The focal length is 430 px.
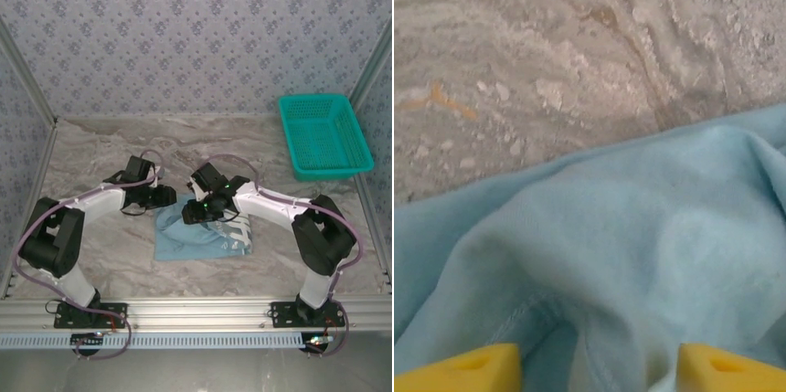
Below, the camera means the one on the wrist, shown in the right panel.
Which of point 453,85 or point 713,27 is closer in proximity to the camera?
point 453,85

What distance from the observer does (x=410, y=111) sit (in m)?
0.12

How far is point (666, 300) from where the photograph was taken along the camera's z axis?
0.366 ft

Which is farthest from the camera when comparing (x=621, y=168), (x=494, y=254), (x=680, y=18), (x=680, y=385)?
(x=680, y=18)

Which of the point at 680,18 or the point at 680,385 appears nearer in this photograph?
the point at 680,385

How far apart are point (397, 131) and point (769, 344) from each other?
0.439ft

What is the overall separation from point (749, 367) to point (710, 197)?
0.217 ft

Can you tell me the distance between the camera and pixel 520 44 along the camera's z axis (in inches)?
5.17

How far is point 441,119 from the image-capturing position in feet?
0.40

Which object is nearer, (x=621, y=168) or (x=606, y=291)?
(x=606, y=291)

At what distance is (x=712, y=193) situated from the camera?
13.6cm

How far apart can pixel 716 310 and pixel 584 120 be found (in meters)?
0.07

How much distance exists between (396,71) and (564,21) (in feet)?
0.18

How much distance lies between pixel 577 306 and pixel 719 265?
0.160ft

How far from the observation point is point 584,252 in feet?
0.34

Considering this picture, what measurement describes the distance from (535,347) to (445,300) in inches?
0.97

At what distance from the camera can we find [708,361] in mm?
79

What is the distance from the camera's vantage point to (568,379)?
0.316ft

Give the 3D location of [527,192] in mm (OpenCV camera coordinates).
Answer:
(-16, -1, 111)

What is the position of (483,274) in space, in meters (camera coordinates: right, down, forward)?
(-0.025, 0.019, 0.103)

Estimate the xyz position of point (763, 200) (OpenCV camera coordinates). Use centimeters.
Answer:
(5.9, 0.2, 14.7)

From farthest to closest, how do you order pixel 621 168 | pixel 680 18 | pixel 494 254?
pixel 680 18, pixel 621 168, pixel 494 254

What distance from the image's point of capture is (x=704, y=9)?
6.66 inches
